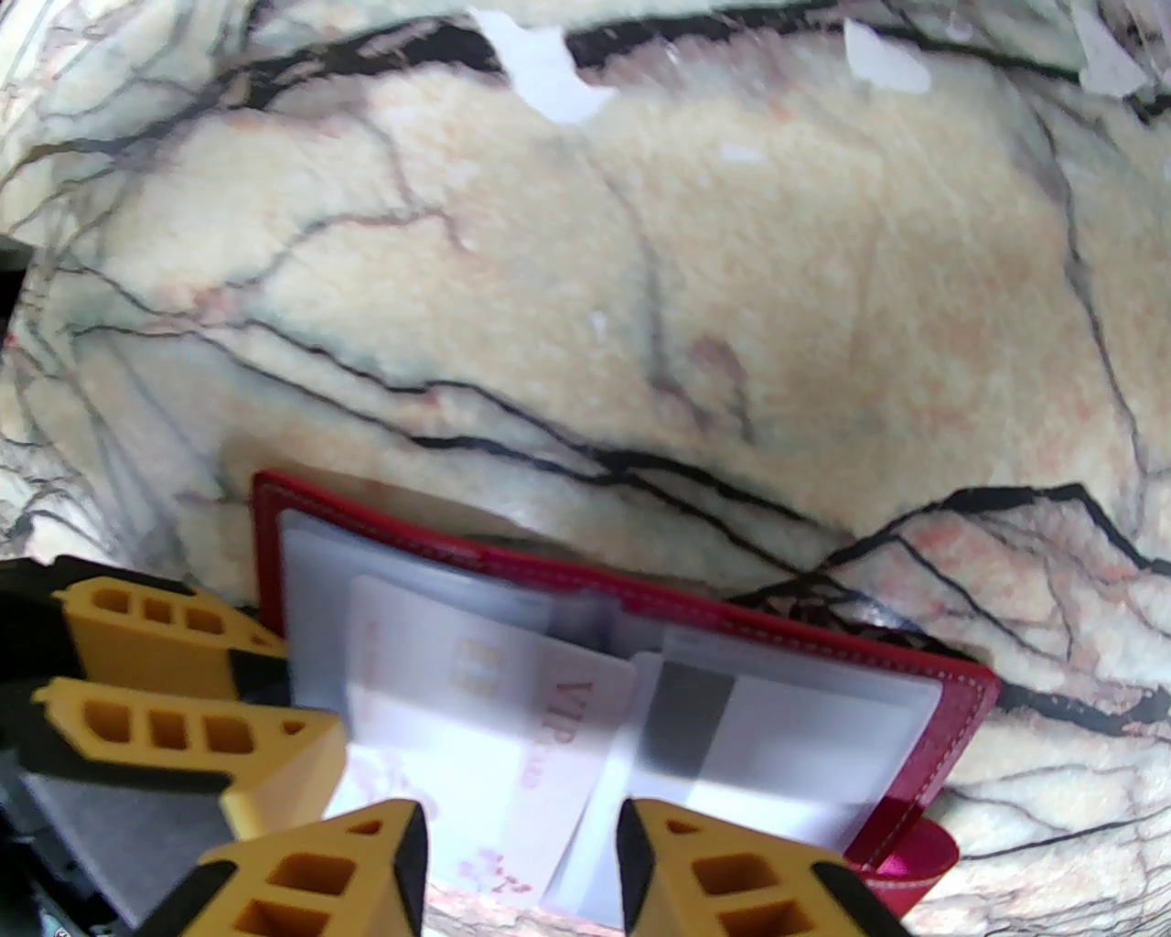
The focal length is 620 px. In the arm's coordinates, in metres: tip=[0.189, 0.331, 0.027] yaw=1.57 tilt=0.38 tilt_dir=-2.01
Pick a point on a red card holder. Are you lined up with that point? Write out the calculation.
Red card holder: at (958, 727)
Spot straight below the gripper: (572, 717)
Offset right in the image ≈ 0.075 m
Offset up in the image ≈ 0.003 m
Image right, in the arm's axes = (cos(yaw), sin(yaw)) = (cos(1.57), sin(1.57)) = (0.001, 1.000)
Image up, in the arm's axes = (-sin(yaw), cos(yaw)) = (-1.000, 0.001)
Move = offset right * image right + offset up * image up = 0.075 * (0.001, 1.000) + 0.003 * (-1.000, 0.001) = (-0.003, 0.075) m
Target = tip + move = (0.189, 0.331) + (-0.003, 0.075) = (0.186, 0.406) m
Length of the move = sqrt((-0.003)^2 + 0.075^2) = 0.075 m
Lined up (within 0.02 m)? 0.075 >= 0.02, so no
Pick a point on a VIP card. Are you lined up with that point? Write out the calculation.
VIP card: at (513, 705)
Spot straight below the gripper: (572, 717)
Offset right in the image ≈ -0.011 m
Offset up in the image ≈ 0.000 m
Image right, in the arm's axes = (cos(yaw), sin(yaw)) = (cos(1.57), sin(1.57)) = (0.001, 1.000)
Image up, in the arm's axes = (-sin(yaw), cos(yaw)) = (-1.000, 0.001)
Move = offset right * image right + offset up * image up = -0.011 * (0.001, 1.000) + 0.000 * (-1.000, 0.001) = (0.000, -0.011) m
Target = tip + move = (0.189, 0.331) + (0.000, -0.011) = (0.189, 0.320) m
Length of the move = sqrt(0.000^2 + (-0.011)^2) = 0.011 m
Lined up (within 0.02 m)? 0.011 < 0.02, so yes
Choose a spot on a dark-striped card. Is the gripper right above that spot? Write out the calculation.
Dark-striped card: at (696, 724)
Spot straight below the gripper: (572, 717)
Offset right in the image ≈ 0.023 m
Offset up in the image ≈ 0.003 m
Image right, in the arm's axes = (cos(yaw), sin(yaw)) = (cos(1.57), sin(1.57)) = (0.001, 1.000)
Image up, in the arm's axes = (-sin(yaw), cos(yaw)) = (-1.000, 0.001)
Move = offset right * image right + offset up * image up = 0.023 * (0.001, 1.000) + 0.003 * (-1.000, 0.001) = (-0.003, 0.023) m
Target = tip + move = (0.189, 0.331) + (-0.003, 0.023) = (0.186, 0.354) m
Length of the move = sqrt((-0.003)^2 + 0.023^2) = 0.023 m
Lined up (within 0.02 m)? 0.023 >= 0.02, so no
